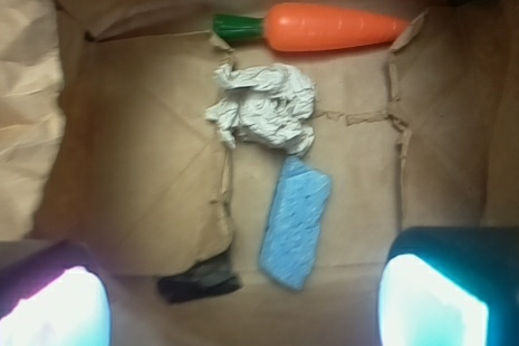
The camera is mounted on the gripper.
Q: Horizontal centring check: should the brown paper bag at pixel [458, 125] move left or right, with the camera held still?
A: Left.
Q: Does the blue sponge at pixel [301, 196] have a width smaller than 0.06 m? Return a boolean.
A: True
Q: The location of the orange carrot at pixel [294, 27]: how do I move the blue sponge at pixel [301, 196] there, using the camera's left/right, up/down and forward/back? Round it.
A: Left: 0.00 m, up: 0.10 m, forward: 0.01 m.
Q: Compared to the brown paper bag at pixel [458, 125], which way vertically is the orange carrot at pixel [294, 27] in the image, down or up?
A: Up.
